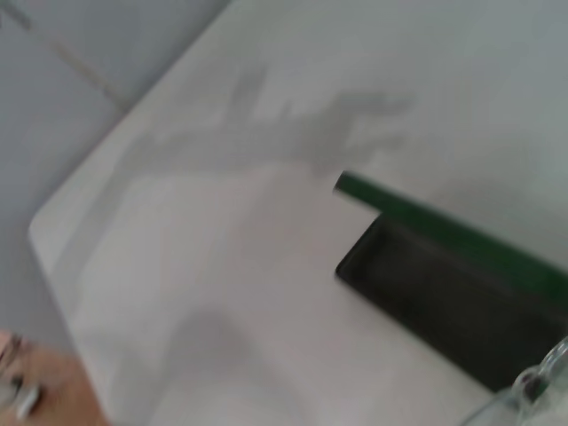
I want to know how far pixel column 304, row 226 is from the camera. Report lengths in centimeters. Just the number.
49
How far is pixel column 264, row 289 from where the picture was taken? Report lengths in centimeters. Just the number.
47
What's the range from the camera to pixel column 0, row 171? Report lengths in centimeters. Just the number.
76
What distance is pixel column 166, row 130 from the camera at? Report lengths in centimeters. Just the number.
72
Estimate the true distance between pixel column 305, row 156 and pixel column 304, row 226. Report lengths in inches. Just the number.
3
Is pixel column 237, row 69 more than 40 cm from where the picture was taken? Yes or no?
yes
